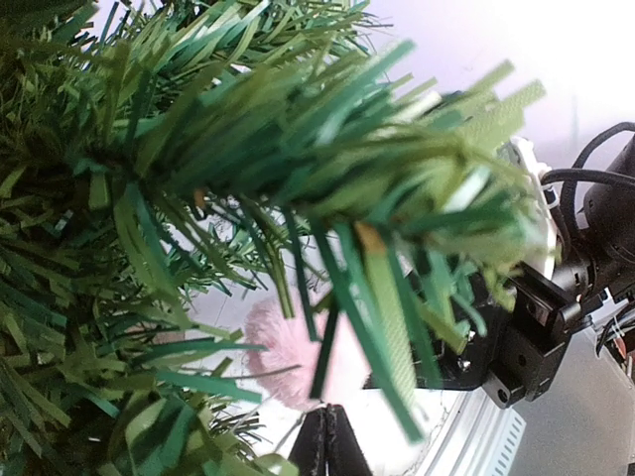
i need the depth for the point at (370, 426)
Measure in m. 0.285 m
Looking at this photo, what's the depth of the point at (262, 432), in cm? 25.1 cm
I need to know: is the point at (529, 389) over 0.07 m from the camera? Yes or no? yes
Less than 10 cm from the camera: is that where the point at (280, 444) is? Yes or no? no
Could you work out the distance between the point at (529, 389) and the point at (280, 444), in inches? 8.2 in
